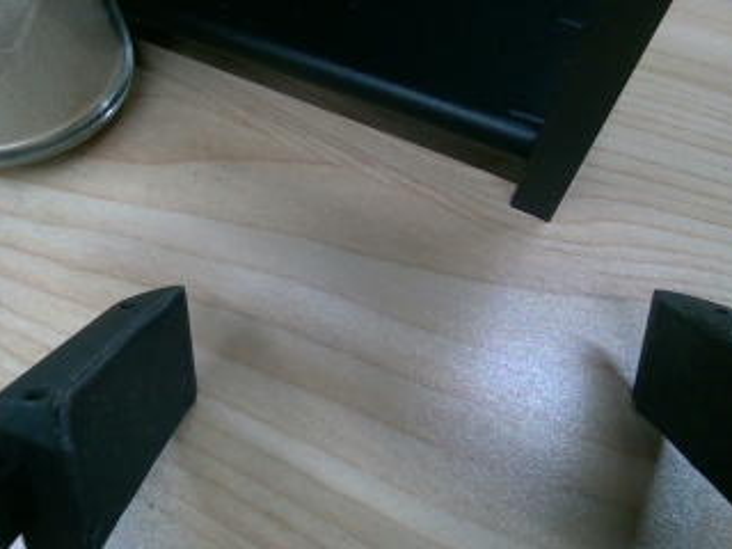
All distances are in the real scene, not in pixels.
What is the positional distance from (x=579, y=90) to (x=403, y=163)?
0.195 ft

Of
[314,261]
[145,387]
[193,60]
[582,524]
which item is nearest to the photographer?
[145,387]

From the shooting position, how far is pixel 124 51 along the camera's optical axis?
15.8 centimetres

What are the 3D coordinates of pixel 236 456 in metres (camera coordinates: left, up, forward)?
(0.030, -0.042, 0.115)

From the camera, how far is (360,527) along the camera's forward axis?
0.354 feet

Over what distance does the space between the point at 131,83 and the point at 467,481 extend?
16.6 centimetres

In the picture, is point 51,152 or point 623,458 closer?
point 623,458

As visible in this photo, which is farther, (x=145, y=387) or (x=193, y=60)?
(x=193, y=60)

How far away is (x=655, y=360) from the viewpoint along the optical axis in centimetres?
9.0

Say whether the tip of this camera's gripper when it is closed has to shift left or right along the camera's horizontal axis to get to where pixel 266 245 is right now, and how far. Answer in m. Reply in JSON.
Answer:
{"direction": "left", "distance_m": 0.038}

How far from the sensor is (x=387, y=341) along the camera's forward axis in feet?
0.420

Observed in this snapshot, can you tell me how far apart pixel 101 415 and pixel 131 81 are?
0.477ft

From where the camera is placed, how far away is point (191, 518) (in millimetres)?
109

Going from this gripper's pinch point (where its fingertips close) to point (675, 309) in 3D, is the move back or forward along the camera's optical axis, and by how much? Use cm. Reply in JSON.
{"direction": "back", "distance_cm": 2.9}

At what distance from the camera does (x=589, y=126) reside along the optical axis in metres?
0.113

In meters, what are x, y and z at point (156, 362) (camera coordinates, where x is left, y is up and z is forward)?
(0.034, -0.014, 0.080)

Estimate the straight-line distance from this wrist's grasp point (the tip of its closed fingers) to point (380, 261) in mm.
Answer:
30

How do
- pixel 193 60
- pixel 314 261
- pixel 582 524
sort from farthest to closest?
pixel 193 60
pixel 314 261
pixel 582 524

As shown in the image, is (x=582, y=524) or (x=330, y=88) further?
(x=330, y=88)

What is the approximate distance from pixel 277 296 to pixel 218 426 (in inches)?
1.43

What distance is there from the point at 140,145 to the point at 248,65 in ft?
0.158

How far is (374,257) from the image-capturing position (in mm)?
140

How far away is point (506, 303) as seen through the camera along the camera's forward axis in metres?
0.133

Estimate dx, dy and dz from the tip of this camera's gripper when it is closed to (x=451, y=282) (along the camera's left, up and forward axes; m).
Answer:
(-0.014, 0.006, 0.024)

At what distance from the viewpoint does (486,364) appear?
12.5 centimetres

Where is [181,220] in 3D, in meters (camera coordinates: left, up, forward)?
(0.054, 0.016, 0.145)

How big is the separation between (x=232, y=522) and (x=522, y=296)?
0.090m
